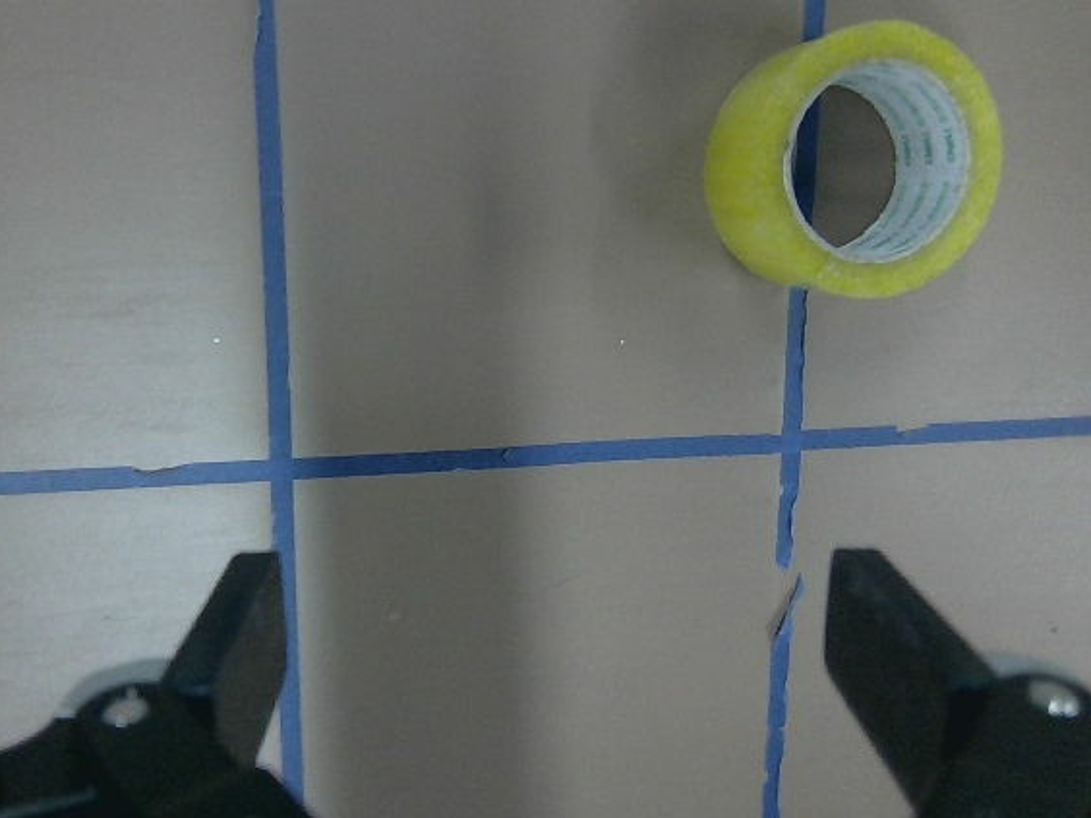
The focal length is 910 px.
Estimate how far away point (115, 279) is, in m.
0.371
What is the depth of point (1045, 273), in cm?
42.2
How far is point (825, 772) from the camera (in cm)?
45.0
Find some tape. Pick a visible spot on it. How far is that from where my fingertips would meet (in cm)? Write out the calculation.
Where the fingertips would meet: pixel (553, 572), depth ≈ 15.9 cm
Tape: pixel (933, 103), depth ≈ 36.2 cm
Ahead = object depth − fingertip depth = 36.2 − 15.9 = 20.3 cm
Right of the fingertips ≈ 16.7 cm
Down from the fingertips ≈ -13.9 cm
Straight-line distance = √(ahead² + right² + down²) = √(20.3² + 16.7² + (-13.9)²) = 29.7 cm
